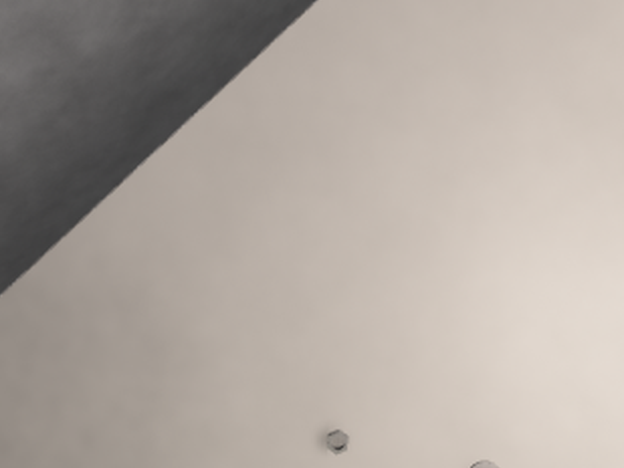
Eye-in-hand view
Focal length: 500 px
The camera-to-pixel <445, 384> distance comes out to 12 inches.
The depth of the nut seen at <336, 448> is 12 inches.
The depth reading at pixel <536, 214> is 12 inches.
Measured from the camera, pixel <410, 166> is 13 inches away.
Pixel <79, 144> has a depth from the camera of 29 inches.
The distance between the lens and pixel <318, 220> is 13 inches.
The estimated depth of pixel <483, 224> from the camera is 13 inches.
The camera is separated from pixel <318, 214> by 13 inches.
